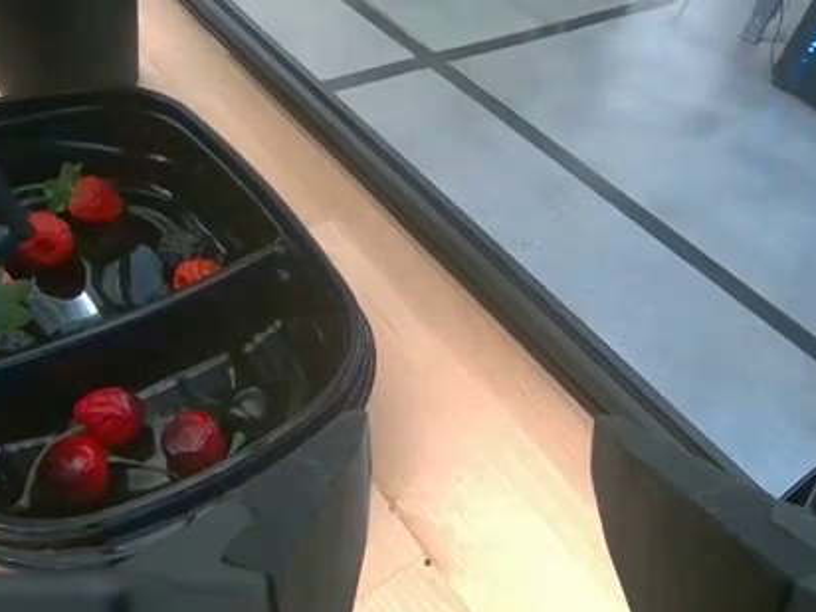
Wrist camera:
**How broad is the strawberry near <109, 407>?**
That'd be about 0.9 inches.

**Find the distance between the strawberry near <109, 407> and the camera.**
9.4 inches from the camera.

